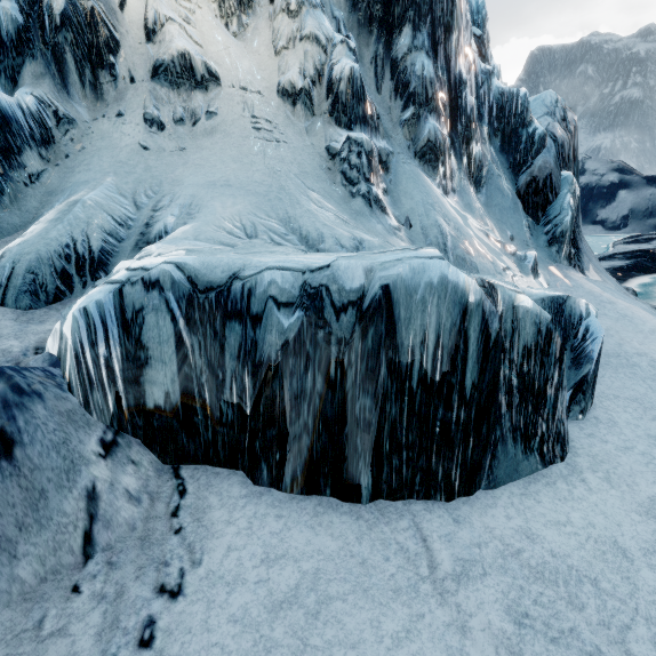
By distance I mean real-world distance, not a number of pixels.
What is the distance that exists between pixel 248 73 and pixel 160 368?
5023mm

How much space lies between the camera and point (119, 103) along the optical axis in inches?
172

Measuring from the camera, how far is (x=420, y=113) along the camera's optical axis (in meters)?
6.21

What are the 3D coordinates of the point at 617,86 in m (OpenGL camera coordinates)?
(49.83, 41.65, -63.66)

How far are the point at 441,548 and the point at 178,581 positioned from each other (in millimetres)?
1355

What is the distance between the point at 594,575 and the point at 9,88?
671 cm

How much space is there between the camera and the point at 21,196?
3.41 meters

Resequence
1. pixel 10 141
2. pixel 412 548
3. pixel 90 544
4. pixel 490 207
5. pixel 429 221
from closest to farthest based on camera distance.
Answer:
1. pixel 90 544
2. pixel 412 548
3. pixel 10 141
4. pixel 429 221
5. pixel 490 207

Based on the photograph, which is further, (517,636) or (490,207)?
(490,207)

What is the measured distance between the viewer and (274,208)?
3.81 metres

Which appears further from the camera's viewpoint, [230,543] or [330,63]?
[330,63]

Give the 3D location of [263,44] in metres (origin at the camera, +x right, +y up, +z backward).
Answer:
(-0.98, 4.30, -5.53)

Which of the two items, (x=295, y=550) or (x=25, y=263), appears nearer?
(x=295, y=550)

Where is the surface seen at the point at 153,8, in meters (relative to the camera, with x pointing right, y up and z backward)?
(-2.28, 4.17, -4.76)

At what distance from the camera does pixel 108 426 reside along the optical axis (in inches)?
75.2

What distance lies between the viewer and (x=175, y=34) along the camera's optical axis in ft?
15.7

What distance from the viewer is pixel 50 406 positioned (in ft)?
5.70

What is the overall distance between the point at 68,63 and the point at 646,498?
689 cm

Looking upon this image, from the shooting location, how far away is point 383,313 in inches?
70.1

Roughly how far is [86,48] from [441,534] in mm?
6035

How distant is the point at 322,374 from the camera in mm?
1884

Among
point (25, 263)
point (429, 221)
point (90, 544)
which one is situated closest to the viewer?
point (90, 544)

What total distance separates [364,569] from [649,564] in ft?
5.93
